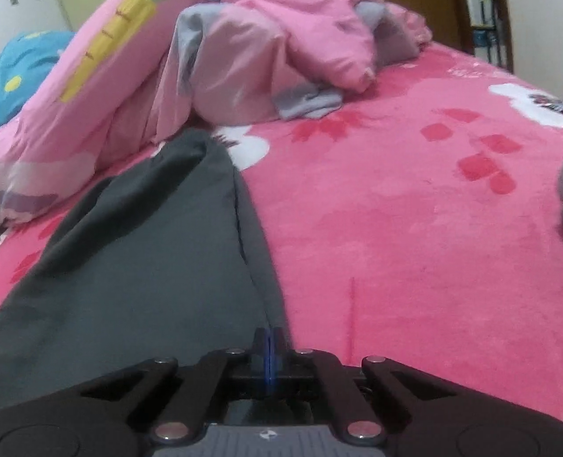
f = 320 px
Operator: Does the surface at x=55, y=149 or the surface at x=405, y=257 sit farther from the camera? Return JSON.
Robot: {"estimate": "surface at x=55, y=149"}
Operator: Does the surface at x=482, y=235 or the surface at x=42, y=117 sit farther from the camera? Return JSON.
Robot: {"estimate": "surface at x=42, y=117"}
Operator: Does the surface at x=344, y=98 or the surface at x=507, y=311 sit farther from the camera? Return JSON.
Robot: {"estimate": "surface at x=344, y=98"}
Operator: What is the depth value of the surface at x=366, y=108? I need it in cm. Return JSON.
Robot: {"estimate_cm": 42.6}
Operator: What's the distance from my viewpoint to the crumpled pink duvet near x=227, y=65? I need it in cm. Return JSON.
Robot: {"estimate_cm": 42.4}
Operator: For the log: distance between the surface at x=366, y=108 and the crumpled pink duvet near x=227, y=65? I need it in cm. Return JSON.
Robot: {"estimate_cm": 20.2}
